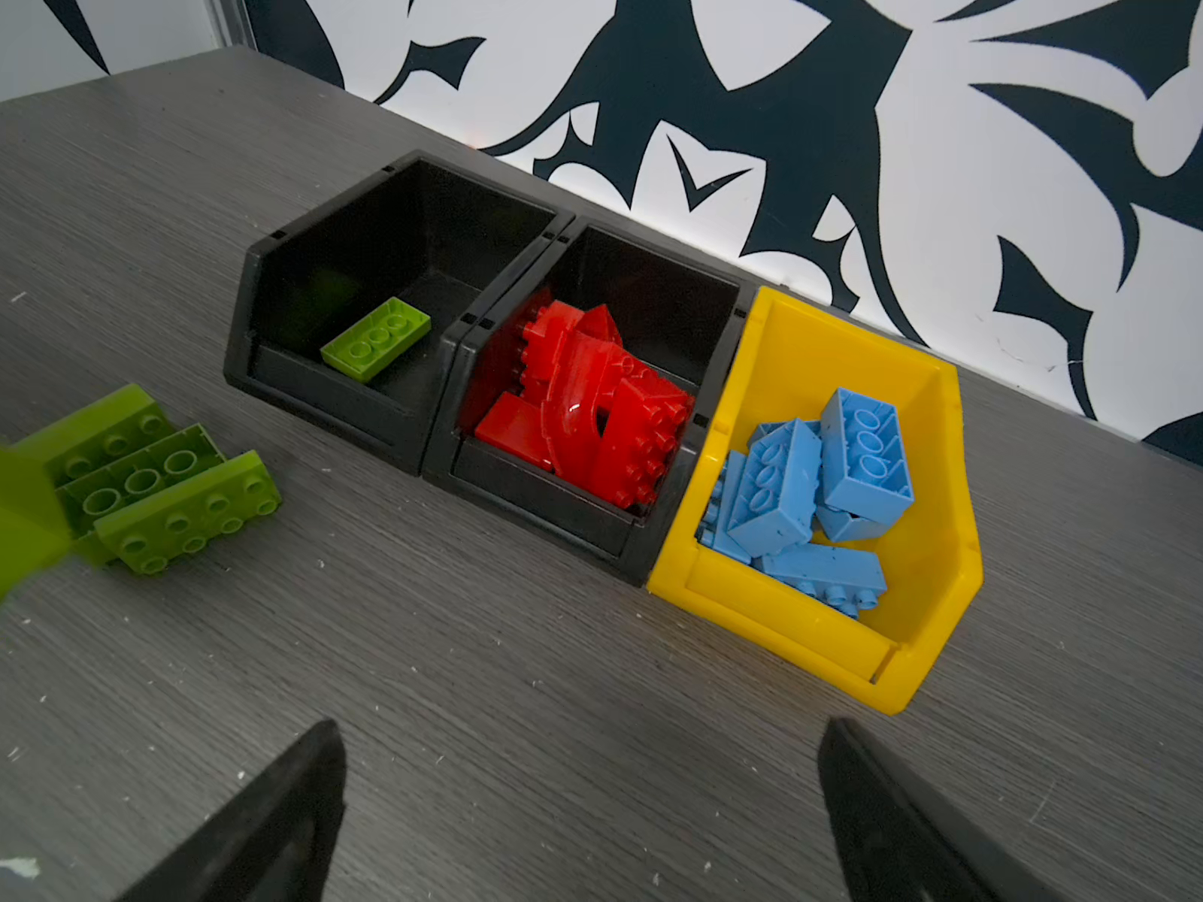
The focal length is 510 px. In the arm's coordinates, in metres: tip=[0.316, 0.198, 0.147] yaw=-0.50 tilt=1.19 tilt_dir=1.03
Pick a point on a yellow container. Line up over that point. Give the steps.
Yellow container: at (802, 355)
Spot straight below the gripper: (557, 840)
Gap right in the image ≈ 0.130 m
Gap up in the image ≈ 0.219 m
Image right, in the arm's axes = (cos(yaw), sin(yaw)) = (cos(-0.50), sin(-0.50)) = (0.878, -0.479)
Image up, in the arm's axes = (-sin(yaw), cos(yaw)) = (0.479, 0.878)
Move = gap right × image right + gap up × image up = 0.130 × (0.878, -0.479) + 0.219 × (0.479, 0.878) = (0.219, 0.130) m
Goal = tip + move = (0.316, 0.198) + (0.219, 0.130) = (0.535, 0.328) m
Distance to move = √(0.219² + 0.130²) = 0.255 m
Lined up to begin with (within 0.02 m)? 0.255 ≥ 0.02, so no
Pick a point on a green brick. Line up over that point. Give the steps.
Green brick: at (165, 528)
Spot straight below the gripper: (557, 840)
Gap right in the image ≈ -0.179 m
Gap up in the image ≈ 0.096 m
Image right, in the arm's axes = (cos(yaw), sin(yaw)) = (cos(-0.50), sin(-0.50)) = (0.878, -0.479)
Image up, in the arm's axes = (-sin(yaw), cos(yaw)) = (0.479, 0.878)
Move = gap right × image right + gap up × image up = -0.179 × (0.878, -0.479) + 0.096 × (0.479, 0.878) = (-0.111, 0.170) m
Goal = tip + move = (0.316, 0.198) + (-0.111, 0.170) = (0.205, 0.368) m
Distance to move = √((-0.111)² + 0.170²) = 0.203 m
Lined up to begin with (within 0.02 m)? 0.203 ≥ 0.02, so no
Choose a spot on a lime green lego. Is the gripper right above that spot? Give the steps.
Lime green lego: at (386, 333)
Spot straight below the gripper: (557, 840)
Gap right in the image ≈ -0.126 m
Gap up in the image ≈ 0.240 m
Image right, in the arm's axes = (cos(yaw), sin(yaw)) = (cos(-0.50), sin(-0.50)) = (0.878, -0.479)
Image up, in the arm's axes = (-sin(yaw), cos(yaw)) = (0.479, 0.878)
Move = gap right × image right + gap up × image up = -0.126 × (0.878, -0.479) + 0.240 × (0.479, 0.878) = (0.004, 0.271) m
Goal = tip + move = (0.316, 0.198) + (0.004, 0.271) = (0.320, 0.469) m
Distance to move = √(0.004² + 0.271²) = 0.271 m
Lined up (within 0.02 m)? 0.271 ≥ 0.02, so no
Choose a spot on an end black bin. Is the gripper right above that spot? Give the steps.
End black bin: at (426, 236)
Spot straight below the gripper: (557, 840)
Gap right in the image ≈ -0.119 m
Gap up in the image ≈ 0.328 m
Image right, in the arm's axes = (cos(yaw), sin(yaw)) = (cos(-0.50), sin(-0.50)) = (0.878, -0.479)
Image up, in the arm's axes = (-sin(yaw), cos(yaw)) = (0.479, 0.878)
Move = gap right × image right + gap up × image up = -0.119 × (0.878, -0.479) + 0.328 × (0.479, 0.878) = (0.053, 0.345) m
Goal = tip + move = (0.316, 0.198) + (0.053, 0.345) = (0.369, 0.543) m
Distance to move = √(0.053² + 0.345²) = 0.349 m
Lined up (within 0.02 m)? 0.349 ≥ 0.02, so no
